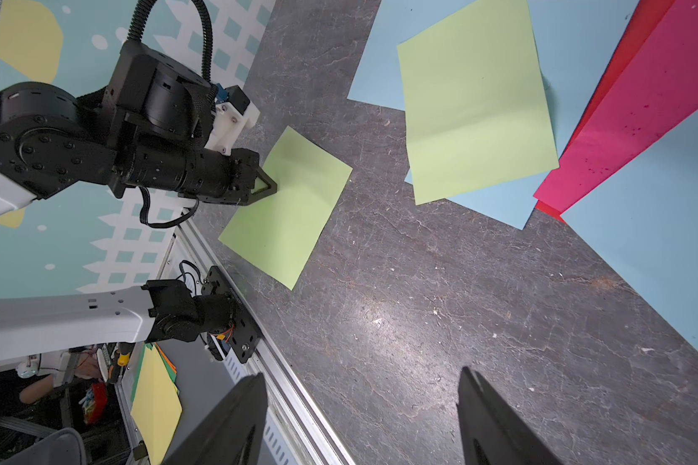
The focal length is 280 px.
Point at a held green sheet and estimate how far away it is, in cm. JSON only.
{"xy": [286, 209], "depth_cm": 48.9}
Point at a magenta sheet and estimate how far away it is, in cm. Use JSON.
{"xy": [657, 105], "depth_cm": 23.8}
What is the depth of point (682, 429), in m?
0.216
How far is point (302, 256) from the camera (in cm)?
45.8
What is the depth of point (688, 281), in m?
0.220
